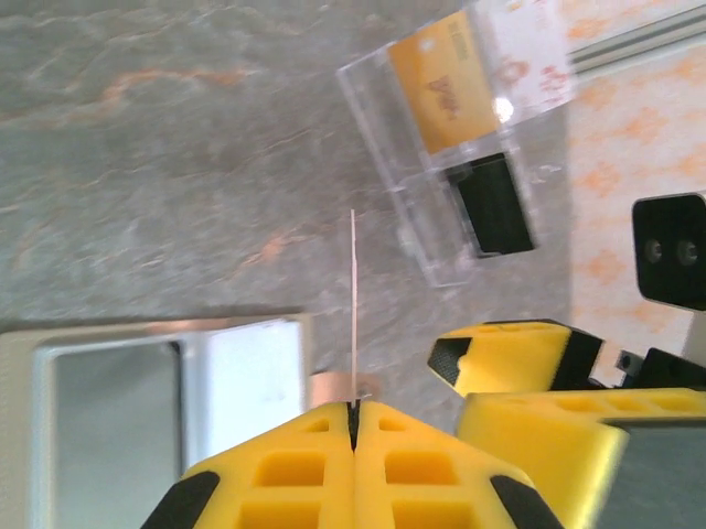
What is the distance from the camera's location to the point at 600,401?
11.6 cm

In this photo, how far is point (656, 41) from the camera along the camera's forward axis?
636 mm

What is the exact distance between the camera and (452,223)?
37.7 centimetres

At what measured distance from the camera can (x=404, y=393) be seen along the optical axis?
35.2 centimetres

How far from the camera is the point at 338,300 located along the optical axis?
0.302 meters

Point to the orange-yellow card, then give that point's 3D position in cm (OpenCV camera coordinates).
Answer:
[441,88], at (6.9, -12.9, 31.6)

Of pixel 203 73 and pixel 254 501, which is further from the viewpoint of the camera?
pixel 203 73

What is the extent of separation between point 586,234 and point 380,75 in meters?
0.525

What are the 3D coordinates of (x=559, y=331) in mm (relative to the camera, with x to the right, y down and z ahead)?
(93, 29, 189)

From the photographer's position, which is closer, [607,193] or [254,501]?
[254,501]

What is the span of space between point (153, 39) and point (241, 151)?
69 mm

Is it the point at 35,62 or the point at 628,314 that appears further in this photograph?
the point at 628,314

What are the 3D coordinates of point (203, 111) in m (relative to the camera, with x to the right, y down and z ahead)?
(-0.078, -0.083, 0.234)

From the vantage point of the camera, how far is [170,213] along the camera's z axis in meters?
0.219

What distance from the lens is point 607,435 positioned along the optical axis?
0.098 meters

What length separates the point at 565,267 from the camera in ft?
2.123

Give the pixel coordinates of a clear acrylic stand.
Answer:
(430, 237)

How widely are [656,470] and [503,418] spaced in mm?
35

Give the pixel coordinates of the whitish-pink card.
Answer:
(353,298)

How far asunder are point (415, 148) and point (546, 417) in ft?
0.891
